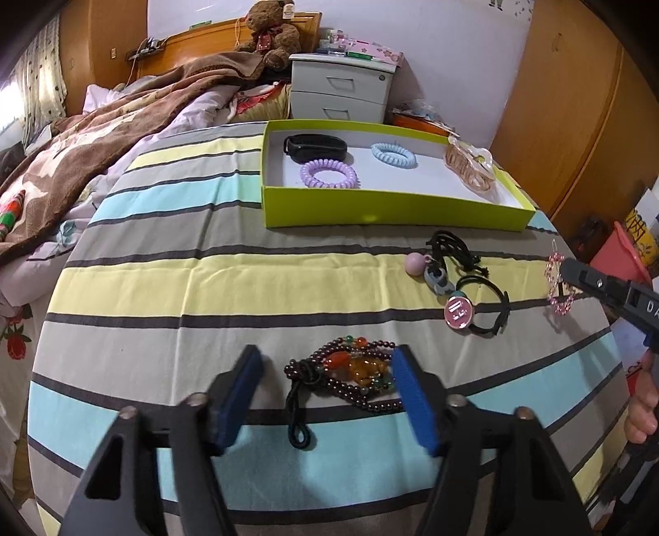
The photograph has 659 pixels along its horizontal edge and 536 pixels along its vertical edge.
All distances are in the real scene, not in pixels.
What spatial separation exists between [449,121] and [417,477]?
1.53m

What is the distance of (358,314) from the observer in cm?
14.4

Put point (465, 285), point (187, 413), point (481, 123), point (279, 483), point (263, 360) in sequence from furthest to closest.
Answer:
point (481, 123) > point (465, 285) > point (263, 360) > point (279, 483) > point (187, 413)

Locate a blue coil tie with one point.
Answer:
[393,154]

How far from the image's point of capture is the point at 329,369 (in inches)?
4.49

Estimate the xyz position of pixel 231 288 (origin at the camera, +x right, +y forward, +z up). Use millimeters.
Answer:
(-57, 144, -3)

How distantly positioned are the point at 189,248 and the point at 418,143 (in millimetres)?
293

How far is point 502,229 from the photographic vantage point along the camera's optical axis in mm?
214

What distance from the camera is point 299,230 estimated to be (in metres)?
0.18

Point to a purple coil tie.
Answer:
[328,173]

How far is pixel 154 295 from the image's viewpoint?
0.13 meters

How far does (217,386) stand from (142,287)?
0.10 meters

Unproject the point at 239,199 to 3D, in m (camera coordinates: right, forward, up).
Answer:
(-0.071, 0.193, 0.070)

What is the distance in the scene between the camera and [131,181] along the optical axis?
0.21 m

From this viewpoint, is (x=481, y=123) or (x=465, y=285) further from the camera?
(x=481, y=123)

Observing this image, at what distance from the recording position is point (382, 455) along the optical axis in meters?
0.10

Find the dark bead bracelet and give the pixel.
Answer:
(350,371)

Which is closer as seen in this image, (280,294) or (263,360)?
(263,360)

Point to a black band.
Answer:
(314, 145)

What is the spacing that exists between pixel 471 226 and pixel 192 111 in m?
0.67

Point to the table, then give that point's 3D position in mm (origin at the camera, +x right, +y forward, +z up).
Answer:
[164,284], at (-104, 140, 0)

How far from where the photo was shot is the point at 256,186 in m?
0.21
